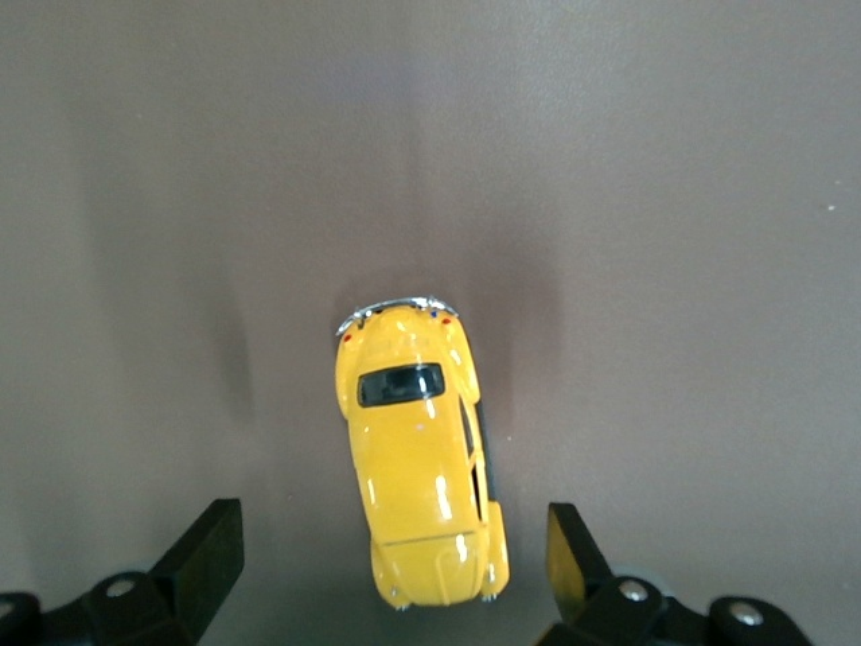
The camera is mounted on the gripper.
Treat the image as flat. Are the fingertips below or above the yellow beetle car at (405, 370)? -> The fingertips appear below the yellow beetle car at (405, 370) in the image.
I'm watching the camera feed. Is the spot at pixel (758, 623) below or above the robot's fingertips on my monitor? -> In the image, the spot at pixel (758, 623) is below the robot's fingertips.
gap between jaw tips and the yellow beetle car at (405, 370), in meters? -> I'd put it at 0.046 meters.
